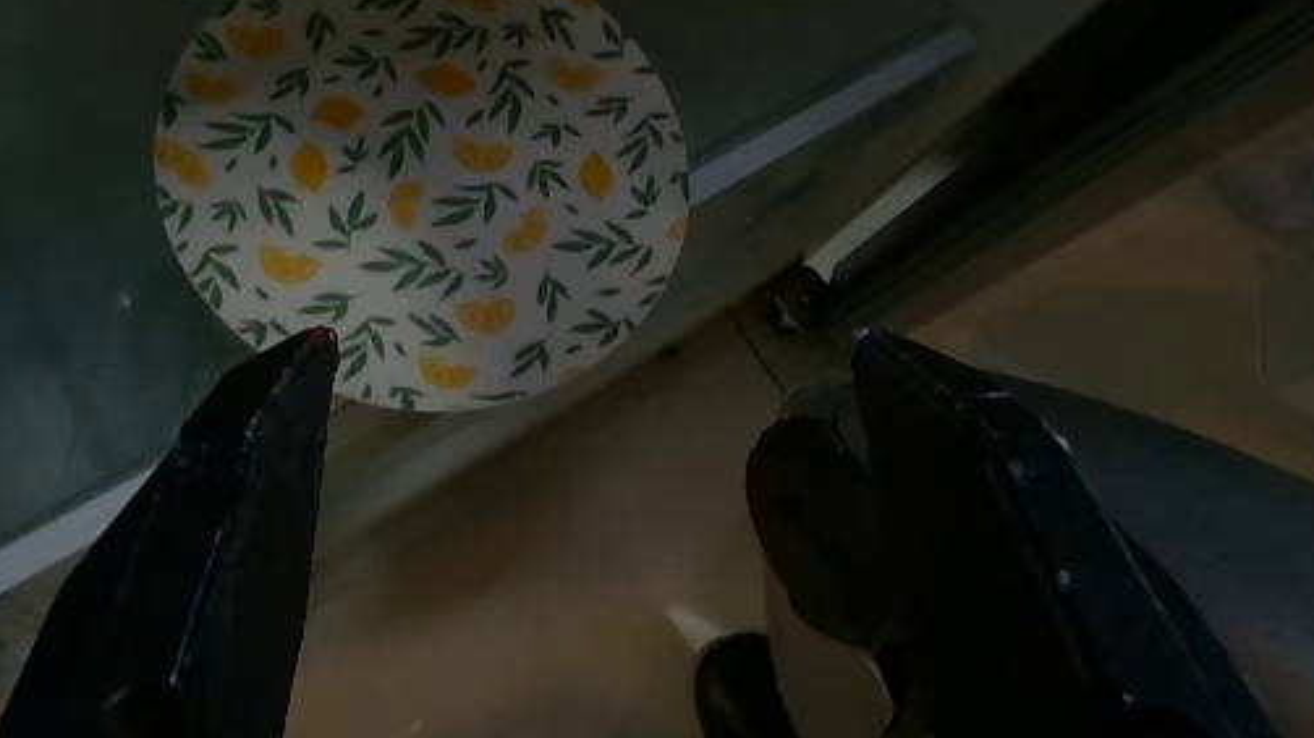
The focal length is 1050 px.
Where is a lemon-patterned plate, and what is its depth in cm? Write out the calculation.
Pixel: (425, 166)
Edge pixels: (189, 44), (656, 298)
Size in pixels = √((656 − 189)² + (298 − 44)²) = 532 px
Physical size ≈ 13.6 cm
Depth = focal length × physical size / size in pixels = 1050 × 13.6 / 532 = 26.8 cm
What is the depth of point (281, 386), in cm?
9.2
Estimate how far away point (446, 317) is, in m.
0.259
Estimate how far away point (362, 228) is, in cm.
26.2
